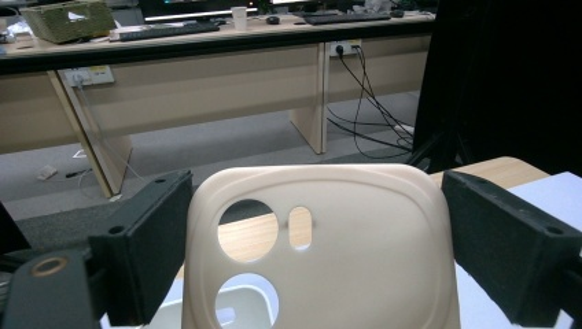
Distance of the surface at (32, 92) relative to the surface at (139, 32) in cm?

52 centimeters

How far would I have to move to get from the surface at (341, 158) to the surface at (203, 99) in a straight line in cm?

85 centimeters

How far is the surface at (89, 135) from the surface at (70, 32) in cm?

46 centimeters

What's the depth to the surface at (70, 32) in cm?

129 centimeters

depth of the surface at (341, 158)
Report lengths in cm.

181 centimeters

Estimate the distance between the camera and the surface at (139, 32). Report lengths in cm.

137 centimeters

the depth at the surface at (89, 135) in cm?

142 centimeters

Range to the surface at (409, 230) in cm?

9 centimeters

